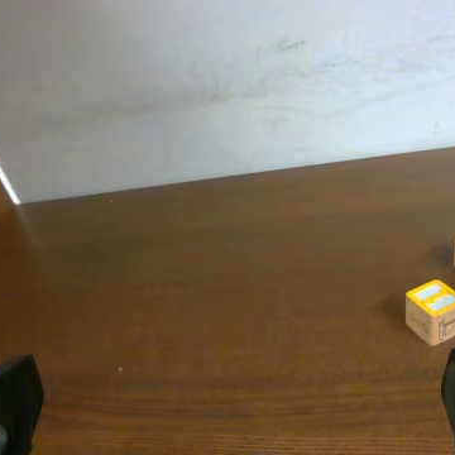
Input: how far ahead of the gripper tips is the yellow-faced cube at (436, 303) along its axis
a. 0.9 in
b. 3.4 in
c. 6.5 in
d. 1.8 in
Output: c.
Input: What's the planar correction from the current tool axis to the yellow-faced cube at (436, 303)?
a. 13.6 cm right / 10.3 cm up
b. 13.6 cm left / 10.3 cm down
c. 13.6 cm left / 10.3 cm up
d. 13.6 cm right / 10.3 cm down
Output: d.
